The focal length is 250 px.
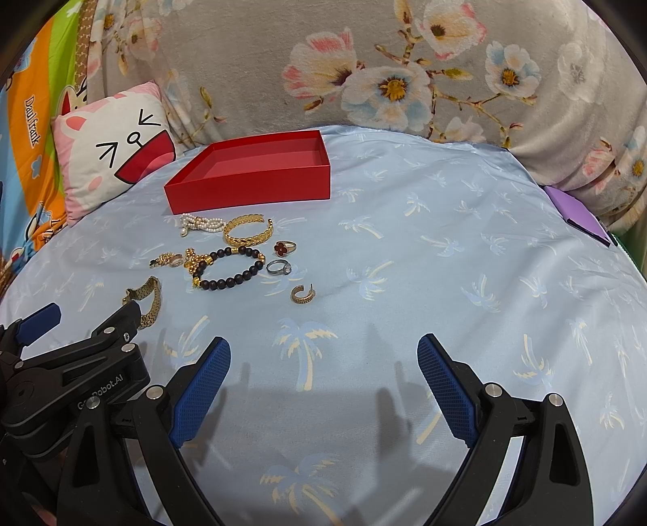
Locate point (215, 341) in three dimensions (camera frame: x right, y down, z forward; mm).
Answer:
(-50, 32, 104)

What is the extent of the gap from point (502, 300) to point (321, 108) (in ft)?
1.888

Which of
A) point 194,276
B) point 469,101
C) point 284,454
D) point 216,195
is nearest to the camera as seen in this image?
point 284,454

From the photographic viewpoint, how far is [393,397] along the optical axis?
13.3cm

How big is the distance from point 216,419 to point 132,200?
488 millimetres

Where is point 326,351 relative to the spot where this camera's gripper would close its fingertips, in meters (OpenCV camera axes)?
(0.000, 0.016, 0.031)

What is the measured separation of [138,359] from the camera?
0.083 meters

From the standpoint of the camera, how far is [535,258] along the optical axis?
23.0 centimetres

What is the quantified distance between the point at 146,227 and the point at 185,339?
0.795 ft

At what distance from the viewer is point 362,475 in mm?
98

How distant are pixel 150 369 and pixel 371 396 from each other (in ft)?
0.512

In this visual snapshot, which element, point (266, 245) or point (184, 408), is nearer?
point (184, 408)

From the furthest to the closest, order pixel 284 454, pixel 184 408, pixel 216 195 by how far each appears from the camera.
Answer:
1. pixel 216 195
2. pixel 284 454
3. pixel 184 408

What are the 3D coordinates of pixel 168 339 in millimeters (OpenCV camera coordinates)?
(-123, 53, 163)

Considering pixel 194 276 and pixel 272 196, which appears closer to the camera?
pixel 194 276

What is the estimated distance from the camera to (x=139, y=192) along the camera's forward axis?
420mm

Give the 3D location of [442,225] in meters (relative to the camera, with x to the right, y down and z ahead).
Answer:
(0.145, -0.058, 0.283)

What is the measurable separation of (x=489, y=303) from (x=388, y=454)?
0.500ft

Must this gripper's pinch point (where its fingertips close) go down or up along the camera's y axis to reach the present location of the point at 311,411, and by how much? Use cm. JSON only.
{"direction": "down", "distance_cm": 4.4}

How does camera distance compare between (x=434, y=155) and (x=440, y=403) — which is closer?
(x=440, y=403)

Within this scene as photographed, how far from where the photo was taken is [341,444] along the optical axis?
113 mm

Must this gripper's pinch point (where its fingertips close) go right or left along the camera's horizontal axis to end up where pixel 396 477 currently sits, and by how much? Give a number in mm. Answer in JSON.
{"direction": "right", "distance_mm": 37}

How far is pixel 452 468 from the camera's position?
93 mm

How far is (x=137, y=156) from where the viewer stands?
43.5cm

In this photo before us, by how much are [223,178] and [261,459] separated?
31.4 cm

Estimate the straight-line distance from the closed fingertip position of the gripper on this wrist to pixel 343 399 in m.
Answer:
0.040

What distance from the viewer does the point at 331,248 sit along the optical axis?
24.9 centimetres
